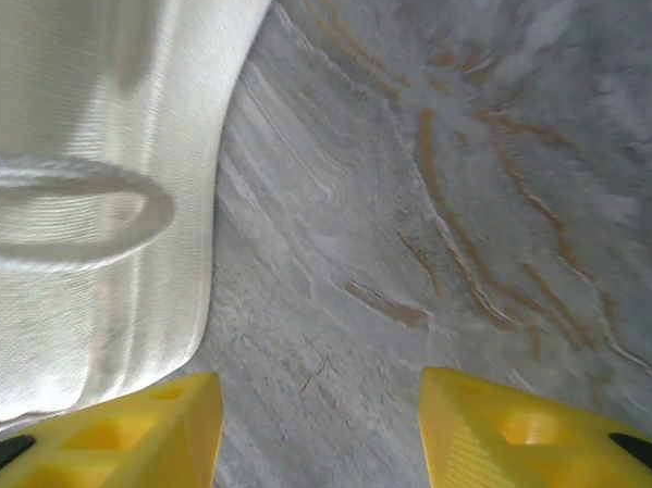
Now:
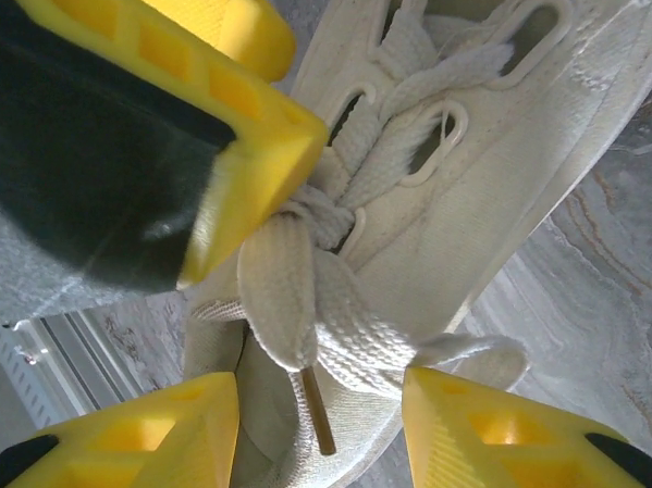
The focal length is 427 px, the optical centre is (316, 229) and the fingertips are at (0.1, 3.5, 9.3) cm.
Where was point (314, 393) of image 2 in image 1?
out of view
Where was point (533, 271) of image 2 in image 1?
[284, 97]
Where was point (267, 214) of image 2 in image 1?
out of view
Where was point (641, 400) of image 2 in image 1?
[420, 248]
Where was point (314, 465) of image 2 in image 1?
out of view
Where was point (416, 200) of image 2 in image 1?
out of view
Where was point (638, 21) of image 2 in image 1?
out of view
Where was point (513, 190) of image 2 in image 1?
out of view
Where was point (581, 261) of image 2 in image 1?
[329, 68]
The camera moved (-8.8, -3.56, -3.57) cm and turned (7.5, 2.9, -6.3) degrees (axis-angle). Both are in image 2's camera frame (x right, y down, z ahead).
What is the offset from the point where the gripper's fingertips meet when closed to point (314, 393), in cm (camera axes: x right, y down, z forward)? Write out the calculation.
Same point in image 1: out of view, so can't triangulate
Depth ≈ 10.3 cm
Right of the camera = (x - centre x) × depth / focal length = (314 - 316) × 10.3 / 427 = 0.0 cm
Down from the camera = (y - centre y) × depth / focal length = (393 - 229) × 10.3 / 427 = 4.0 cm
Offset = (right, down, depth) - fingertips = (0.0, 4.0, 10.3) - (0.1, 3.5, 9.3) = (-0.1, 0.5, 1.0) cm
Between the fingers? maybe
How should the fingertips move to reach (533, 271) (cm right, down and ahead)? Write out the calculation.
Same point in image 1: (284, 97)
Lens distortion: small
Without the rotation = (284, 97) rotated by (-7.5, -2.9, 6.3) degrees = (275, 152)
Parallax in x = 275 - 533 = -258 px
Pixels from centre = 275 - 316 = -41 px
Depth = (focal length × move right - pixels from centre × move ahead) / parallax = (427 × (-8.8) - (-41) × (-3.57)) / (-258) = (-3757.6 - 146.37) / (-258) = -3903.97 / (-258) = 15.1 cm
Right of the camera = (x - centre x) × depth / focal length = (533 - 316) × 15.1 / 427 = 7.7 cm
Down from the camera = (y - centre y) × depth / focal length = (271 - 229) × 15.1 / 427 = 1.5 cm
Offset = (right, down, depth) - fingertips = (7.7, 1.5, 15.1) - (0.1, 3.5, 9.3) = (7.6, -2.0, 5.8) cm
Between the fingers? no
